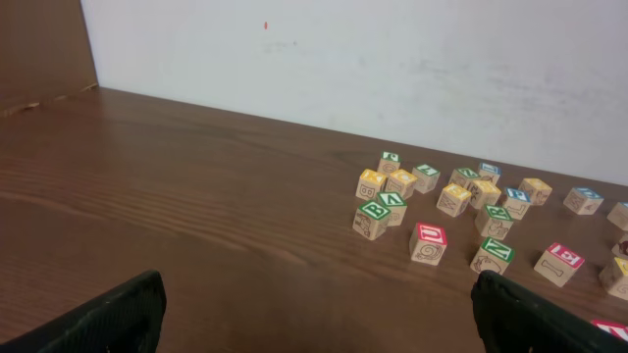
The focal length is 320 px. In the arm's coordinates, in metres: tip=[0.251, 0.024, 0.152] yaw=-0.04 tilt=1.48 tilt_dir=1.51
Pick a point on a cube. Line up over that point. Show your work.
Cube: at (496, 254)
Going straight down, the gripper lands: below the picture
Offset right in the picture ≈ 0.207 m
Offset up in the picture ≈ 0.174 m
Picture right, in the arm's axes = (cos(yaw), sin(yaw)) = (cos(-0.04), sin(-0.04)) = (0.999, -0.040)
Picture up, in the arm's axes = (-sin(yaw), cos(yaw)) = (0.040, 0.999)
Move = offset right × picture right + offset up × picture up = 0.207 × (0.999, -0.040) + 0.174 × (0.040, 0.999) = (0.214, 0.166) m
New position = tip + move = (0.251, 0.024) + (0.214, 0.166) = (0.465, 0.190) m
Length of the move = √(0.214² + 0.166²) = 0.271 m
Lined up before moving (within 0.02 m)? 0.271 ≥ 0.02, so no
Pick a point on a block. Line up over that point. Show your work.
Block: at (559, 263)
Going straight down, the gripper lands: below the picture
Offset right in the picture ≈ 0.281 m
Offset up in the picture ≈ 0.175 m
Picture right, in the arm's axes = (cos(yaw), sin(yaw)) = (cos(-0.04), sin(-0.04)) = (0.999, -0.040)
Picture up, in the arm's axes = (-sin(yaw), cos(yaw)) = (0.040, 0.999)
Move = offset right × picture right + offset up × picture up = 0.281 × (0.999, -0.040) + 0.175 × (0.040, 0.999) = (0.288, 0.164) m
New position = tip + move = (0.251, 0.024) + (0.288, 0.164) = (0.539, 0.188) m
Length of the move = √(0.288² + 0.164²) = 0.331 m
Lined up before moving (within 0.02 m)? 0.331 ≥ 0.02, so no
